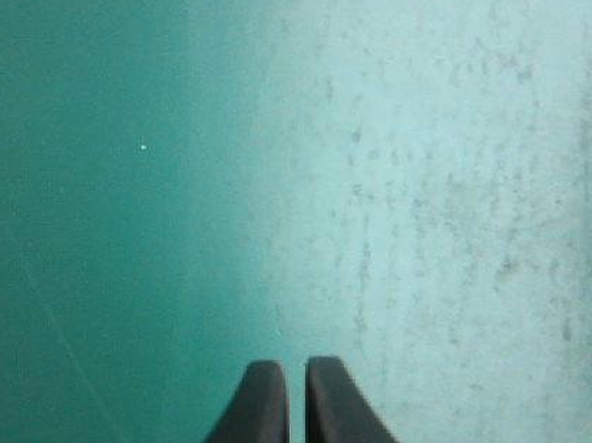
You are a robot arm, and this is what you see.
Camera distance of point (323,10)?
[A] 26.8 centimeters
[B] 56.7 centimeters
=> [A] 26.8 centimeters
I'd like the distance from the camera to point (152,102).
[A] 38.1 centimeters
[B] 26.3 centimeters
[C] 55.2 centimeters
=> [B] 26.3 centimeters
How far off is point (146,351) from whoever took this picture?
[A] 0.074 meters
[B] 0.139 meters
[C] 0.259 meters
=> [C] 0.259 meters
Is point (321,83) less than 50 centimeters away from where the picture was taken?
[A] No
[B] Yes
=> [B] Yes
